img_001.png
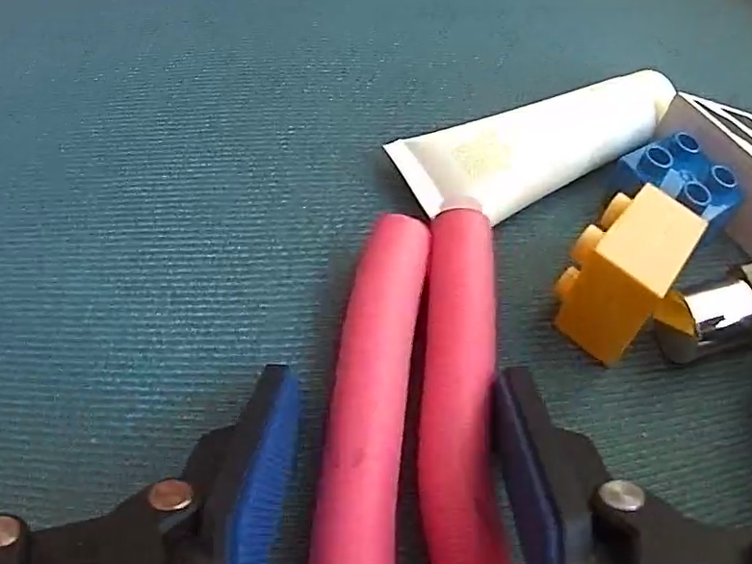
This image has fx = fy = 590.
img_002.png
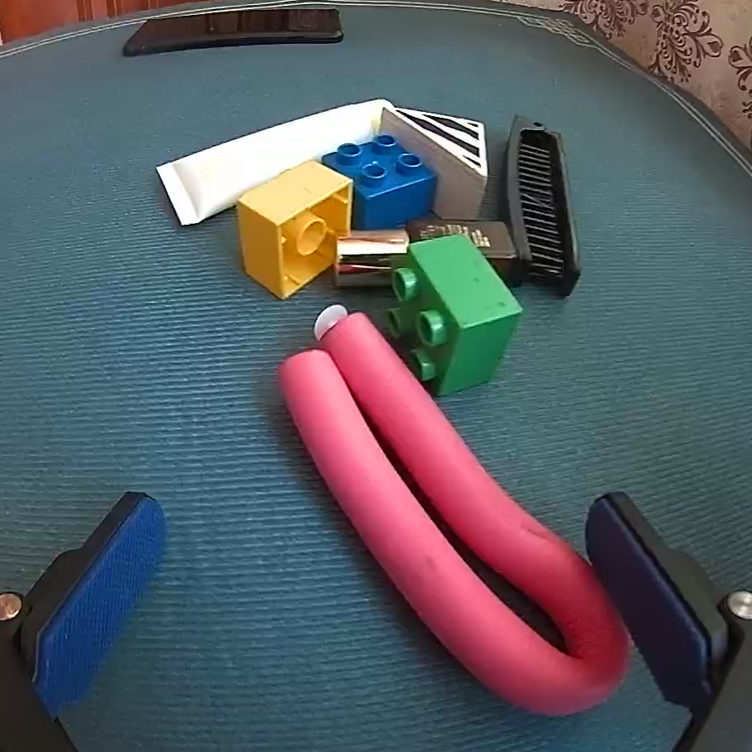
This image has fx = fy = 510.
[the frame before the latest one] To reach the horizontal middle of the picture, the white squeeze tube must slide left.
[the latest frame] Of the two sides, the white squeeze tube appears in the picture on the left.
